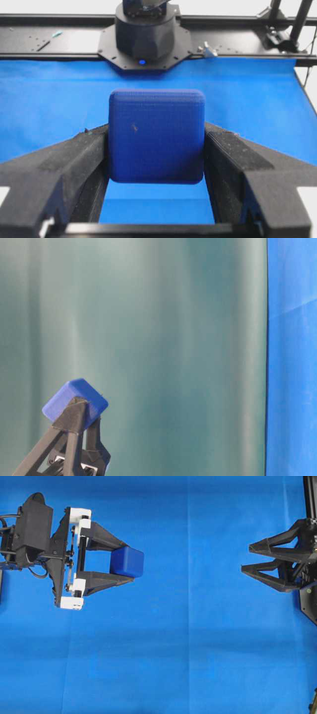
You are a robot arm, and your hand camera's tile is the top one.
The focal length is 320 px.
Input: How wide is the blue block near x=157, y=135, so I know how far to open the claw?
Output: ~4.2 cm
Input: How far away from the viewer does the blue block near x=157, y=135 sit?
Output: ~13.8 cm
